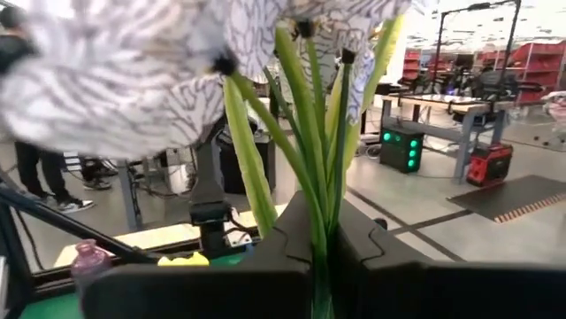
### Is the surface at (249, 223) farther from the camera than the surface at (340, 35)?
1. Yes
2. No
1

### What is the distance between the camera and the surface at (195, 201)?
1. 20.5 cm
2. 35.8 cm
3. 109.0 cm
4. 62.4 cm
4

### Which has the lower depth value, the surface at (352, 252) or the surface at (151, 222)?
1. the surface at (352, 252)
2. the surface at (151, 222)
1

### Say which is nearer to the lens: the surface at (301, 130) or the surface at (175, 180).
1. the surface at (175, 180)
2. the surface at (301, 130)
2

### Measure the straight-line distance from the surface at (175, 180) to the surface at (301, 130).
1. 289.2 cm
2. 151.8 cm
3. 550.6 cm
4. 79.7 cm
1

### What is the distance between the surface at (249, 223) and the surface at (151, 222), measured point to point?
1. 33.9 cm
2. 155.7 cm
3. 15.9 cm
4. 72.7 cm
2

